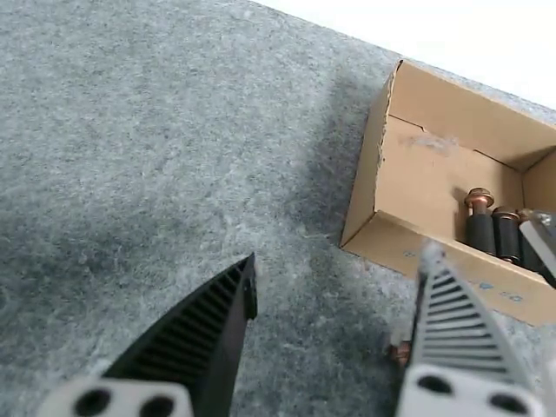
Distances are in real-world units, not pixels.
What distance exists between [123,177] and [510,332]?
267 mm

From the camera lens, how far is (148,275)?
0.21 meters

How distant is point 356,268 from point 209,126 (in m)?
0.14

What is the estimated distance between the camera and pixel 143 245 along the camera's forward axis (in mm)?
222

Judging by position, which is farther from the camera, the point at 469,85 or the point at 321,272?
the point at 469,85

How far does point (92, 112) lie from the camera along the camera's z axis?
0.26 m

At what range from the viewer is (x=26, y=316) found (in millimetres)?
188

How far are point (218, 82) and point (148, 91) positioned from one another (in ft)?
0.18

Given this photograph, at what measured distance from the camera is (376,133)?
28.0cm

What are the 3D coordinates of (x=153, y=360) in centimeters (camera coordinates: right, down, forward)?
(-2.7, 3.4, 8.6)

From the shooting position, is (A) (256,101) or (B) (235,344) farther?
(A) (256,101)

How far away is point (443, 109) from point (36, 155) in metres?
0.30

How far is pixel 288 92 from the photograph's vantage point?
0.32 meters

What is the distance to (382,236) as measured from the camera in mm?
234

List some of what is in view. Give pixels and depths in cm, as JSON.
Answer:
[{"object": "table", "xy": [131, 130], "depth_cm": 26.1}]

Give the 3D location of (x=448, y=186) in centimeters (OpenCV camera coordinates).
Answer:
(13.7, -1.7, 31.6)

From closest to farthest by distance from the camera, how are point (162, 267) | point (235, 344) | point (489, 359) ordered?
point (489, 359) → point (235, 344) → point (162, 267)

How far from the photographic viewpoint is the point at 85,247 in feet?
0.70
